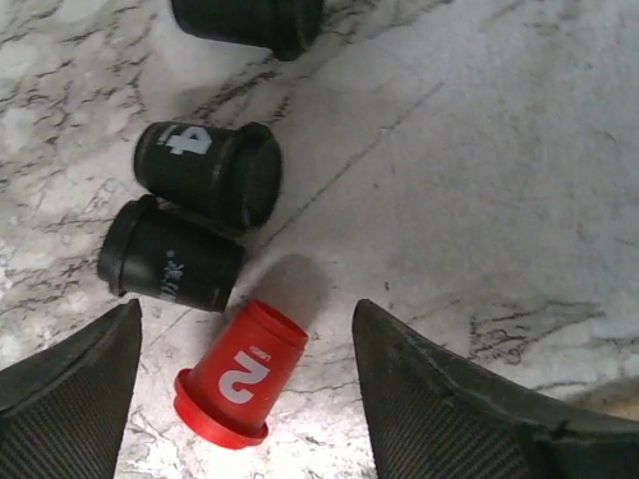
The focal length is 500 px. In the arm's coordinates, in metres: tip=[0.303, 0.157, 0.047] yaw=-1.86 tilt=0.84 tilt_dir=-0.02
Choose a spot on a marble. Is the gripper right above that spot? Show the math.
Marble: pixel (465, 124)
Going straight down, the gripper lands at: (250, 307)
Offset right in the image: about 0.066 m
Offset up in the image: about 0.059 m
Image right, in the arm's axes = (cos(yaw), sin(yaw)) = (cos(-1.86), sin(-1.86)) = (-0.285, -0.958)
Image up, in the arm's axes = (-sin(yaw), cos(yaw)) = (0.958, -0.285)
Move = offset right * image right + offset up * image up = 0.066 * (-0.285, -0.958) + 0.059 * (0.958, -0.285) = (0.038, -0.080) m
New position = tip + move = (0.303, 0.157) + (0.038, -0.080) = (0.341, 0.077) m
Distance to move = sqrt(0.038^2 + (-0.080)^2) = 0.089 m
Lined up (within 0.02 m)? 0.089 >= 0.02, so no
